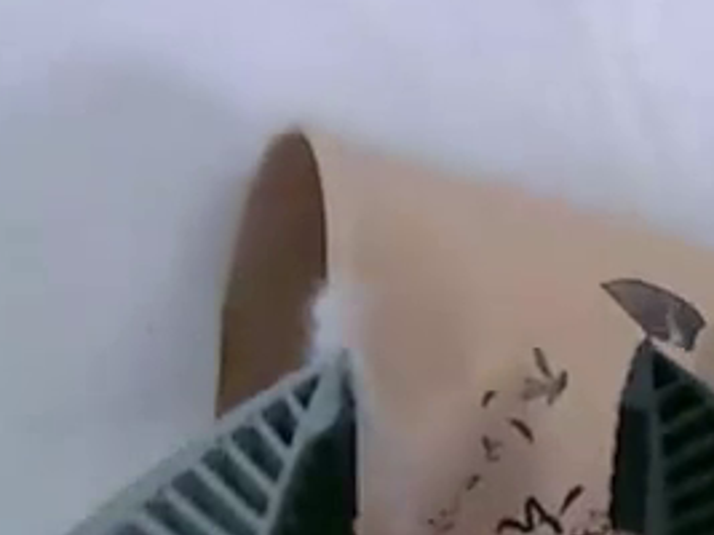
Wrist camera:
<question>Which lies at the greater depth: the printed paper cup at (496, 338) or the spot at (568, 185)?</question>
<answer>spot at (568, 185)</answer>
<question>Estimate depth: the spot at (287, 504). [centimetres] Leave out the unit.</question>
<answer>11.3</answer>
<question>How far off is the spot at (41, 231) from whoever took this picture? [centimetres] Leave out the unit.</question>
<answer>18.5</answer>
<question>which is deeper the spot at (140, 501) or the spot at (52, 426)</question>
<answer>spot at (52, 426)</answer>
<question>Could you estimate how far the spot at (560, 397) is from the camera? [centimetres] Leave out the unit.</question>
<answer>14.5</answer>
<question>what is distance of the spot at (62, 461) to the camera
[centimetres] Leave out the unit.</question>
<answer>20.8</answer>
